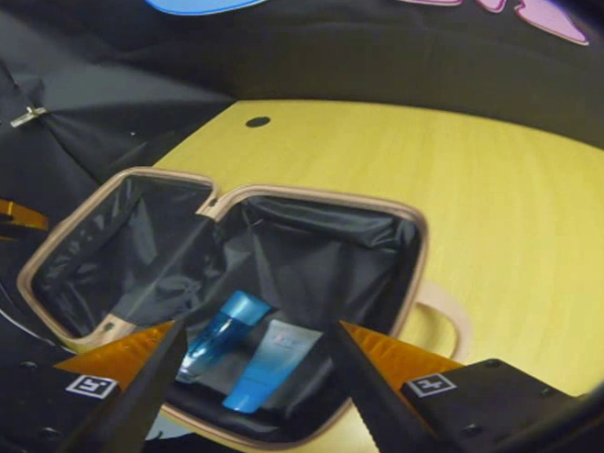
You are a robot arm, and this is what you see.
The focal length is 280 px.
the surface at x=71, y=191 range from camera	0.523 m
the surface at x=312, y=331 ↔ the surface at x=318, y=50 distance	0.521 m
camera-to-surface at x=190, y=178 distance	0.364 m
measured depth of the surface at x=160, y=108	0.492 m
